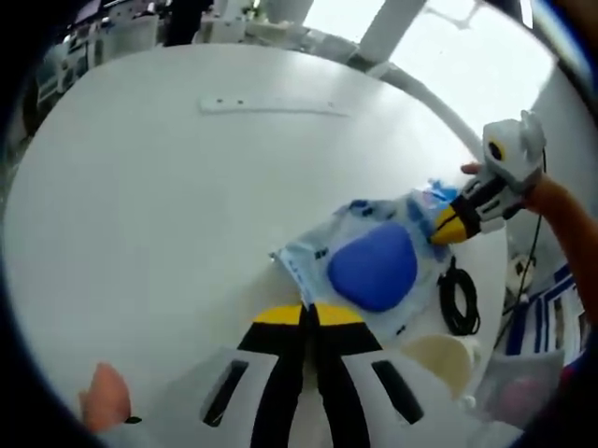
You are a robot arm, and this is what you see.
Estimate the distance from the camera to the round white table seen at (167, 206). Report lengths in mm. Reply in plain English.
Seen from the camera, the round white table seen at (167, 206) lies at a depth of 136 millimeters.
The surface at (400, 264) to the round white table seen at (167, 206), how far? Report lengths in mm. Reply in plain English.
A string stretched from the surface at (400, 264) to the round white table seen at (167, 206) would measure 216 millimeters.
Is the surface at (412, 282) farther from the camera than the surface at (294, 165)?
no
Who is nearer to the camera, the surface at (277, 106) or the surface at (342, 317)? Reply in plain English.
Checking the surface at (277, 106) against the surface at (342, 317), the one with less depth is the surface at (342, 317).
